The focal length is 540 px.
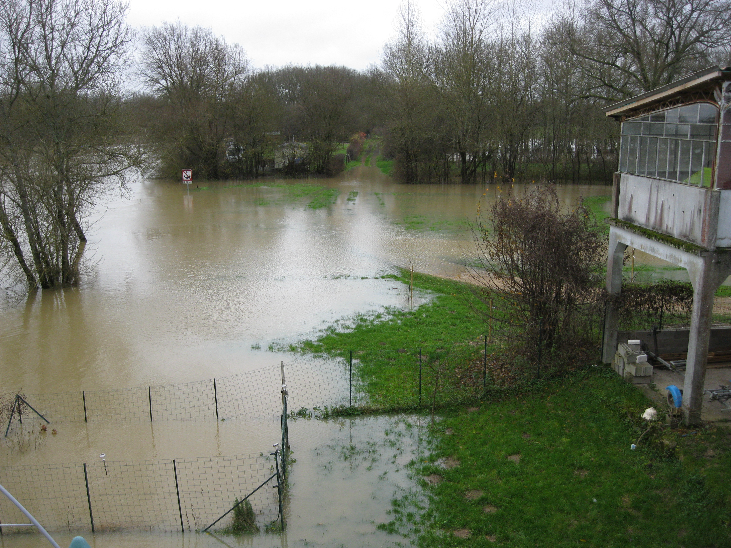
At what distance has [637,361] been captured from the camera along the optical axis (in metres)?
9.86

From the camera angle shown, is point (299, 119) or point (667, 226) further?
point (299, 119)

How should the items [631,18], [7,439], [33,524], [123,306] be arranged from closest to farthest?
[33,524]
[7,439]
[123,306]
[631,18]

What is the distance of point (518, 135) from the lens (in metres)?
44.6

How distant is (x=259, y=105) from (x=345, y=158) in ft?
58.5

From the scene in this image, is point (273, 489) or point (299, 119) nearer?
point (273, 489)

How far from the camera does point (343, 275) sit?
20.4 meters

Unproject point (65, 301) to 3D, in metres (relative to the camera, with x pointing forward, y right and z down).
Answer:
(18.44, -10.20, 0.94)

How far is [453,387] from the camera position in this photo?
36.8 feet

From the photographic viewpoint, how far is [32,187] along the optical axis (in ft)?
59.7

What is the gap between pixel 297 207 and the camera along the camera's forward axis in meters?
36.0

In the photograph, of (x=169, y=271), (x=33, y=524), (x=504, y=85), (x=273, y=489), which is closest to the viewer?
(x=33, y=524)

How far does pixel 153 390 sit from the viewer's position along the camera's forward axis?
39.1 ft

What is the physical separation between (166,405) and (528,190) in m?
28.1

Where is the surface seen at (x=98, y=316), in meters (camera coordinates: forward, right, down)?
(16.81, -8.28, 1.33)

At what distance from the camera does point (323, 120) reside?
4956 cm

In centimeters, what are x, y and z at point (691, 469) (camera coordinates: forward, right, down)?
(743, 446, 268)

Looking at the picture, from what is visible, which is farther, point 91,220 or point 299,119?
point 299,119

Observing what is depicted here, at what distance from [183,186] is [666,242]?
43.2m

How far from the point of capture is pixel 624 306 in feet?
34.5

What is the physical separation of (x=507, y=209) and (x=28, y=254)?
19.3 metres

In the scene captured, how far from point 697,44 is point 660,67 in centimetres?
242

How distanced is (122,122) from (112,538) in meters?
21.1
